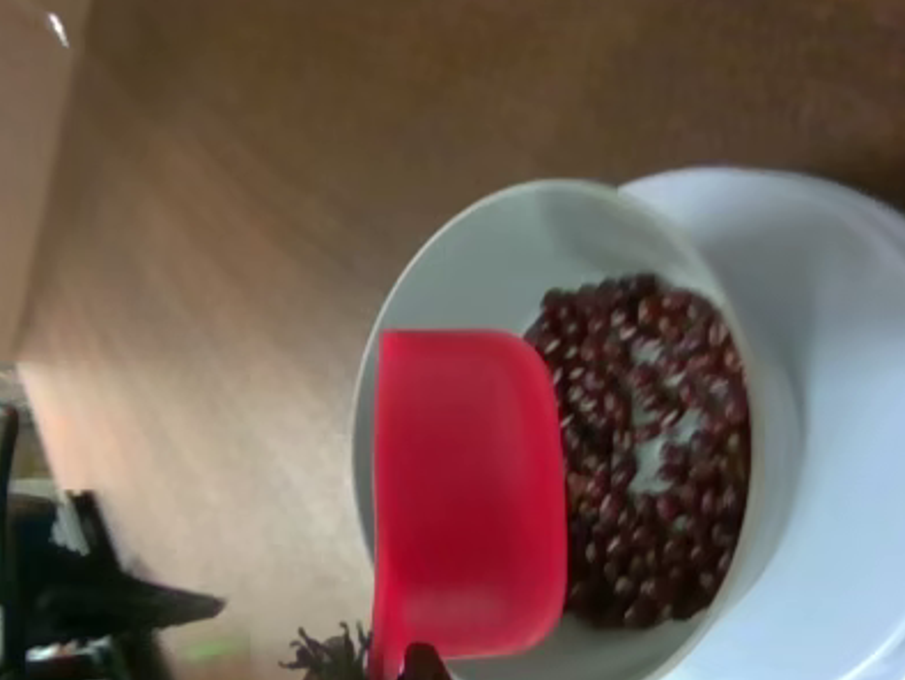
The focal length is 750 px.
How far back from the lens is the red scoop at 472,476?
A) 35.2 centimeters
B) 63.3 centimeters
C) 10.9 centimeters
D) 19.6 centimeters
C) 10.9 centimeters
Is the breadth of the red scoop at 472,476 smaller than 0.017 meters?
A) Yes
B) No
B) No
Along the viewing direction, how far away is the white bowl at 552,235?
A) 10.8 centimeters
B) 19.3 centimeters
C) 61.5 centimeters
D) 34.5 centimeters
B) 19.3 centimeters
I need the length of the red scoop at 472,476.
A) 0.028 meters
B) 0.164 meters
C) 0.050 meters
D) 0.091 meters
C) 0.050 meters
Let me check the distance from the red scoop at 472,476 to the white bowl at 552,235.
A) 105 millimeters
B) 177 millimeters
A) 105 millimeters
